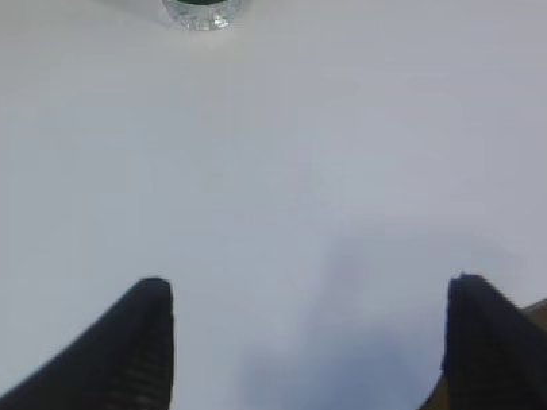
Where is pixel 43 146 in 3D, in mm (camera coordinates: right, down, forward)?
(-139, -36, 408)

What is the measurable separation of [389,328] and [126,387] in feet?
0.926

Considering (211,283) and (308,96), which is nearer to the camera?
(211,283)

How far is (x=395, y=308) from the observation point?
367 mm

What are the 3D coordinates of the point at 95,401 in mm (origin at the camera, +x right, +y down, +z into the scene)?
(-21, 23, 83)

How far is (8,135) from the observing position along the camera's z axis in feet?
1.349

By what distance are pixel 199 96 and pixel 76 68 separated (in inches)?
3.31

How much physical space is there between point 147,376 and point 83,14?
1.350ft

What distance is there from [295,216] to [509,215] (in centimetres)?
13.0

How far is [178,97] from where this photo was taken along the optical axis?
43.2cm

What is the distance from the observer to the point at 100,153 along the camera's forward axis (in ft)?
1.339

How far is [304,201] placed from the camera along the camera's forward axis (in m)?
0.397

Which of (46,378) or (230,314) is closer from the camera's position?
(46,378)

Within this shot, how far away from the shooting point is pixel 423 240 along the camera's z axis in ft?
1.273

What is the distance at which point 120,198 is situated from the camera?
39.3cm

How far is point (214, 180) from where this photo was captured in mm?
402

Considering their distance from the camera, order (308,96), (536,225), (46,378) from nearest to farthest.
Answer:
(46,378) → (536,225) → (308,96)

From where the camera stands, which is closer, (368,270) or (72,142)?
(368,270)

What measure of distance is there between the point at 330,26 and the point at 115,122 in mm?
168

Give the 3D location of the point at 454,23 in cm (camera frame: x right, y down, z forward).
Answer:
(13.4, -13.4, 47.9)

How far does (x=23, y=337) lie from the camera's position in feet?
1.152

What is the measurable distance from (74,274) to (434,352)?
19.6 cm

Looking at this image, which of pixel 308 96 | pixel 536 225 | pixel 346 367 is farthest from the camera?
pixel 308 96
